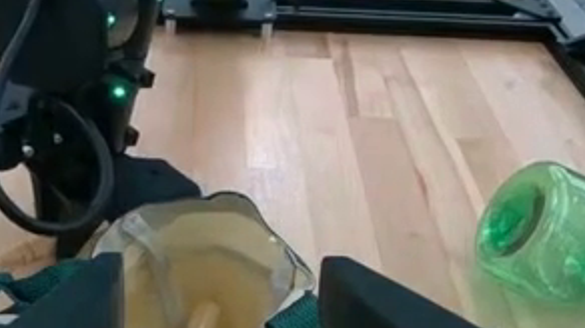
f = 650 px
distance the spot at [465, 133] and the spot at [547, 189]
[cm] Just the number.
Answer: 18.2
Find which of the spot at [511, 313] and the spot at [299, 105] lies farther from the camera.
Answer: spot at [299, 105]
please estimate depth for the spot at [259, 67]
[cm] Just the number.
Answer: 67.0
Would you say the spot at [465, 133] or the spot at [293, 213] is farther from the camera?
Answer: spot at [465, 133]
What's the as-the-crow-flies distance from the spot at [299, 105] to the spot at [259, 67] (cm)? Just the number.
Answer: 7.5
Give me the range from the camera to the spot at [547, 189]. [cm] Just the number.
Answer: 44.5
